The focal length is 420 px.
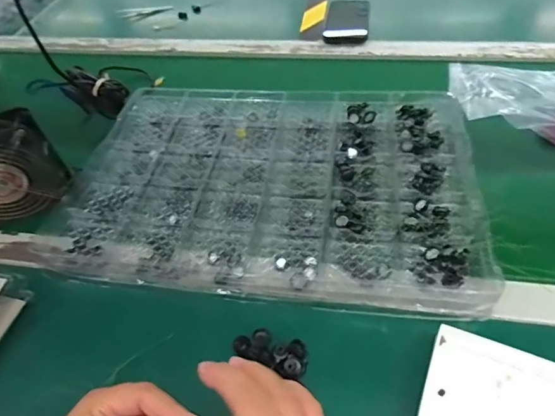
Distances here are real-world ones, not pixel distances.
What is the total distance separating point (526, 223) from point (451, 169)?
17.7 cm

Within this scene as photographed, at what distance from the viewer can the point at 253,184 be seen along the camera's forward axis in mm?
496

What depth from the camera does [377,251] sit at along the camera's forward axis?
1.361 feet

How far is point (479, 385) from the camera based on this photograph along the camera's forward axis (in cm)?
34.3

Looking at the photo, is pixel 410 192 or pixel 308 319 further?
pixel 410 192

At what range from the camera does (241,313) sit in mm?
388

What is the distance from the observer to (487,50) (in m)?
0.67

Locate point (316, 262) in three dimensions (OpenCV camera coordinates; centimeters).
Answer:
(3.8, 5.3, 41.3)

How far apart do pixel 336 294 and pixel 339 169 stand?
0.514 feet

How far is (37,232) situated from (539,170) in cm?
62.1

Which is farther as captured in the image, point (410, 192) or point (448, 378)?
point (410, 192)

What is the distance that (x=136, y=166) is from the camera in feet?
1.73

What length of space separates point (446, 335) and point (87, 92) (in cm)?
62.2

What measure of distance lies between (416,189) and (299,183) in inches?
5.12

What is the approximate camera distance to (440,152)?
0.49m

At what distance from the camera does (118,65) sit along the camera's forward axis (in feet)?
2.45

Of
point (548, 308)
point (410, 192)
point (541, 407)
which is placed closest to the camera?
point (541, 407)

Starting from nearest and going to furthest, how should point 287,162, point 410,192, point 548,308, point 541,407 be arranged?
1. point 541,407
2. point 548,308
3. point 410,192
4. point 287,162

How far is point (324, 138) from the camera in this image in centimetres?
54.2

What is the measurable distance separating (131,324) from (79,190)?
0.19 m

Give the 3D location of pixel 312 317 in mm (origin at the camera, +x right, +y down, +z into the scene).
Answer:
(31, 100, 388)

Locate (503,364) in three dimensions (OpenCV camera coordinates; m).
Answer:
(0.185, 0.128, 0.348)

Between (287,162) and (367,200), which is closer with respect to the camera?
(367,200)
